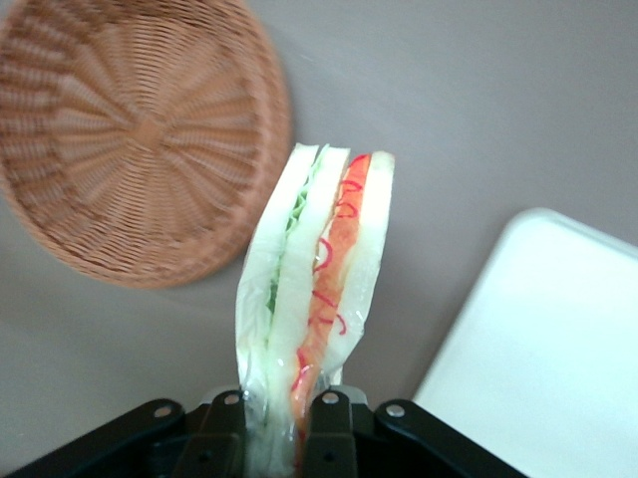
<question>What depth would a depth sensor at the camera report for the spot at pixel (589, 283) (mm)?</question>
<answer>Approximately 374 millimetres.</answer>
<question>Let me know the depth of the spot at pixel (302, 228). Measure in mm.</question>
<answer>Approximately 141 millimetres.</answer>
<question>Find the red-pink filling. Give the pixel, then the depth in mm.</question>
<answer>(319, 289), 131 millimetres</answer>
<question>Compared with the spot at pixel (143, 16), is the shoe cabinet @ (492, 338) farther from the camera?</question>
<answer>No shoe cabinet visible.</answer>
